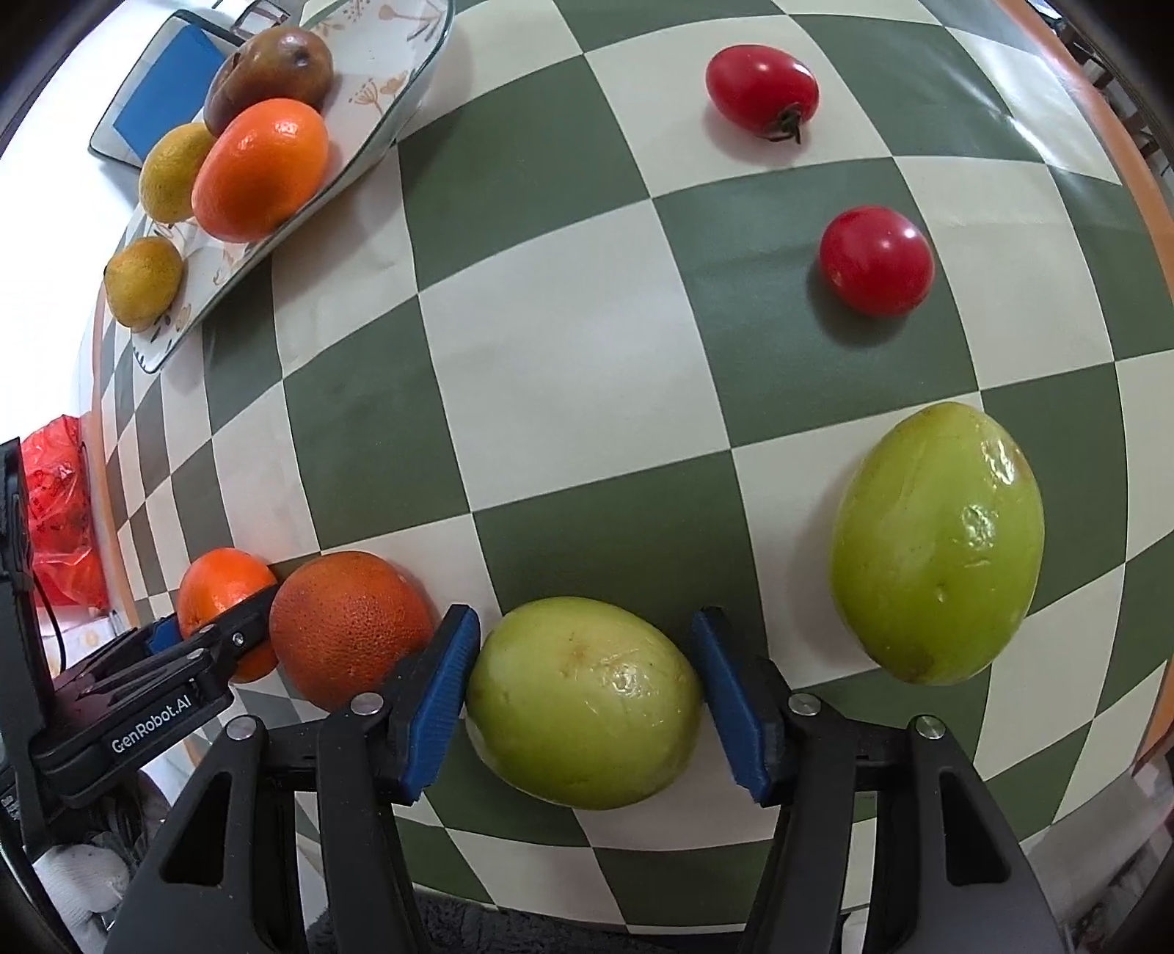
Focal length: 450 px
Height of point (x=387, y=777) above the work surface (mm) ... 78
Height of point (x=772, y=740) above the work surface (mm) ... 53
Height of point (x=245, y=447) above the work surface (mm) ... 0
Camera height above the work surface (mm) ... 117
